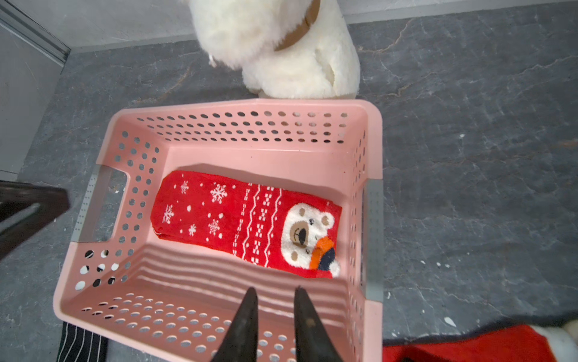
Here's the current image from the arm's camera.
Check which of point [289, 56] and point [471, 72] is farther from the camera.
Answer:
Point [471, 72].
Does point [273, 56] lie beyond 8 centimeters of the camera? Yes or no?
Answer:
Yes.
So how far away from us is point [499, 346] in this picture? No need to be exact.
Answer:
Roughly 17 centimeters.
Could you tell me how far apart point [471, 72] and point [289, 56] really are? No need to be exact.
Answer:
Roughly 23 centimeters.
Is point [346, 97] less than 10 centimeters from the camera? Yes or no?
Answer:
No.
